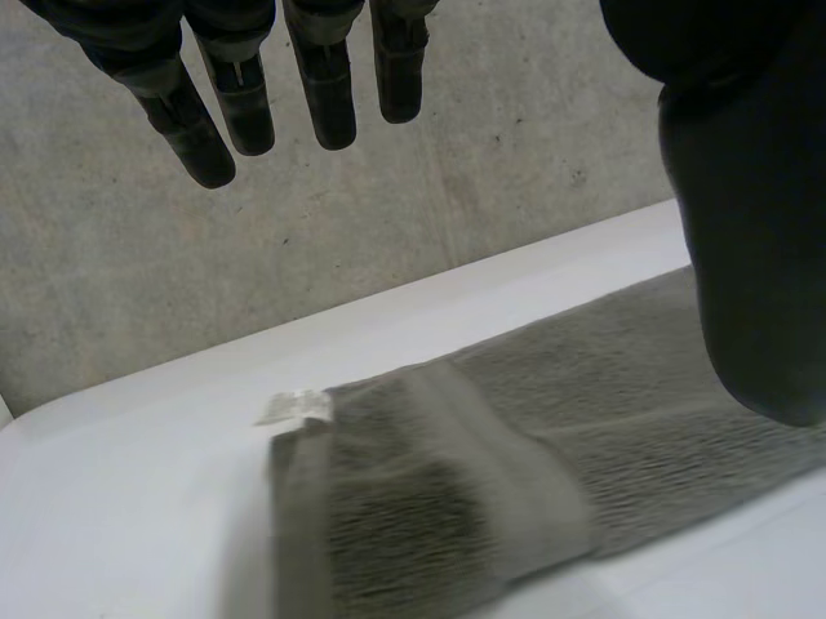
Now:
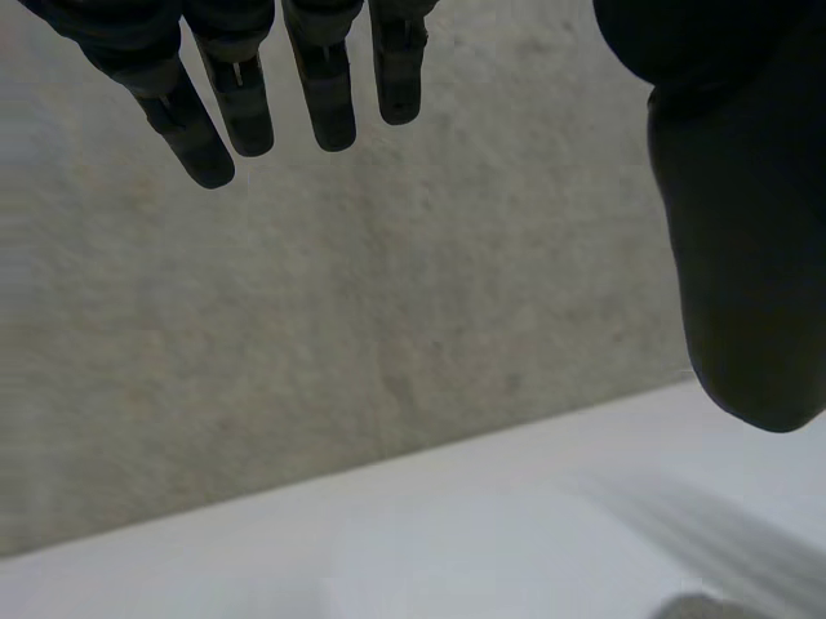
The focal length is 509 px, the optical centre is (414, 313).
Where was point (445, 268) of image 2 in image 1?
[498, 50]
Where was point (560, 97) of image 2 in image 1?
out of view
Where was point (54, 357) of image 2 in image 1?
[101, 175]
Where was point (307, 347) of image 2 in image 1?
[361, 148]
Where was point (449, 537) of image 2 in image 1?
[546, 294]
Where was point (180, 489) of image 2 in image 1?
[251, 309]
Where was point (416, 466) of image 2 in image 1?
[489, 264]
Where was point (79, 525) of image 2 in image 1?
[159, 350]
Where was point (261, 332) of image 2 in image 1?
[310, 134]
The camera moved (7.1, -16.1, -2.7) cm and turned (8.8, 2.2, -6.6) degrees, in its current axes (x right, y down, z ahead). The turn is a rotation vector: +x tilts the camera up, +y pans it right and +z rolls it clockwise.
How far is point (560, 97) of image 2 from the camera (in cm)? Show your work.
In image 1: out of view, so can't triangulate
Depth by eye ≈ 76.0 cm
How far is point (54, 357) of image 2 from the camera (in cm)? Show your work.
In image 1: (101, 175)
Lens distortion: small
Without the rotation = (101, 175) rotated by (-8.8, -2.2, 6.6) degrees = (98, 218)
Parallax in y = 218 − 357 = -139 px
Pixels from centre = 218 − 313 = -95 px
Depth = (focal length × move down − pixels from centre × move ahead) ÷ parallax = (509 × (-16.1) − (-95) × (-2.7)) ÷ (-139) = (-8194.9 − 256.5) ÷ (-139) = -8451.4 ÷ (-139) = 60.8 cm
